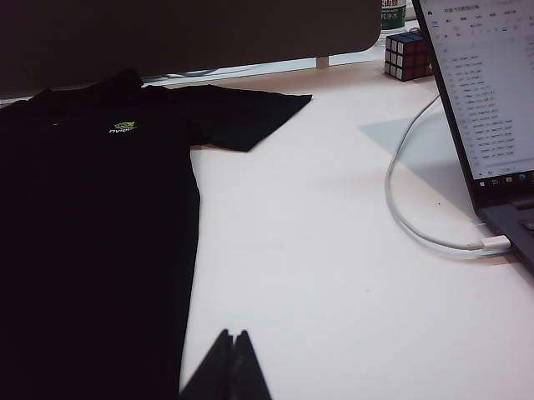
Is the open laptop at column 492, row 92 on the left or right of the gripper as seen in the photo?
Pretty sure it's right.
